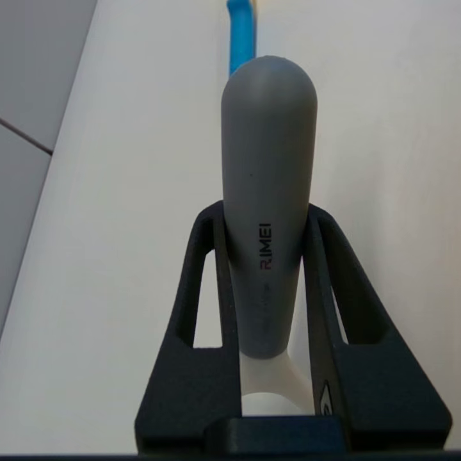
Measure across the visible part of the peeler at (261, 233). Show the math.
True size ≈ 2.2 cm
Endpoints: (226, 233), (303, 234)
Size in the image = √((303 − 226)² + (234 − 233)²) = 77 px
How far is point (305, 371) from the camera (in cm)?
18.5
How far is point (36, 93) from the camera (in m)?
0.286
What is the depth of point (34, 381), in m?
0.246
